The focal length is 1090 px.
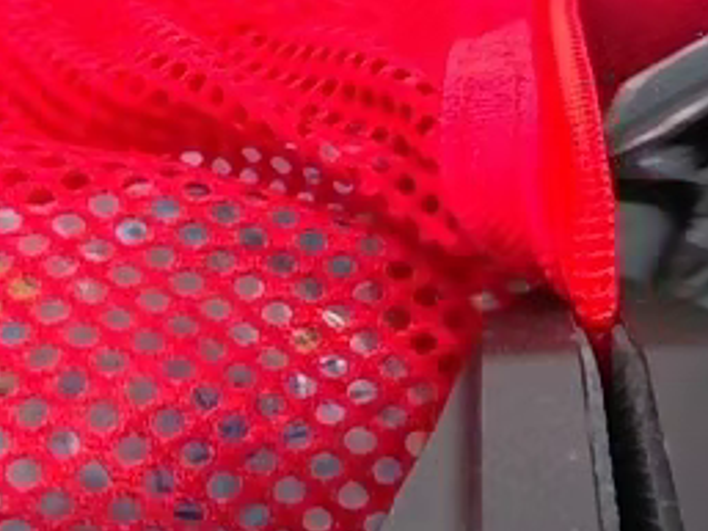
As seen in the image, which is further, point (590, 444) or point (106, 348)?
point (106, 348)

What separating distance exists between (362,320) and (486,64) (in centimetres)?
3.0

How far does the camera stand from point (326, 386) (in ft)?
0.37

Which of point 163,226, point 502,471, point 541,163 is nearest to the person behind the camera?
point 502,471

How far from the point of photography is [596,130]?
97 millimetres

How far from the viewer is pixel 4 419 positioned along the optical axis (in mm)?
110

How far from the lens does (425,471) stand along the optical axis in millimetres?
69

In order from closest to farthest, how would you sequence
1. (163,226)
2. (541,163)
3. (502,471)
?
1. (502,471)
2. (541,163)
3. (163,226)

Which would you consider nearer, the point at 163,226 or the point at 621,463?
the point at 621,463

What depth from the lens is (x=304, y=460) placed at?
107 mm

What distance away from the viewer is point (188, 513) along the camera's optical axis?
0.10 m

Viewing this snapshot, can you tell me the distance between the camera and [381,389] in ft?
0.36

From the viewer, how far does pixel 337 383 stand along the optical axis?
0.367ft

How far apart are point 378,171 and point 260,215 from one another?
1.4 centimetres

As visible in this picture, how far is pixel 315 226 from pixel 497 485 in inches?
2.44

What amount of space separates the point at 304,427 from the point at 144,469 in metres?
0.01

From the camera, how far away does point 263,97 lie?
0.442 ft

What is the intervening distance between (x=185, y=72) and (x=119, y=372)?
0.04 m

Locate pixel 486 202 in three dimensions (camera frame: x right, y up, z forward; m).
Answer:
(0.012, 0.006, 0.094)

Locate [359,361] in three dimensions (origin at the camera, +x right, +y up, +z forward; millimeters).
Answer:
(1, -10, 113)

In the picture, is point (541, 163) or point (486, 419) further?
point (541, 163)

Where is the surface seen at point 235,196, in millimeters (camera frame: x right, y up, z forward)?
(-13, 8, 127)
